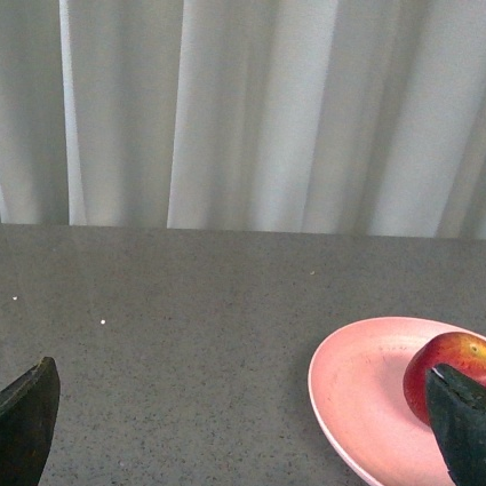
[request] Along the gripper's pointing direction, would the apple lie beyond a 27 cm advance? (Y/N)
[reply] N
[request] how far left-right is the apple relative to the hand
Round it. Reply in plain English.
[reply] I need to move sideways to line up with the apple, and the move is 20 cm right.
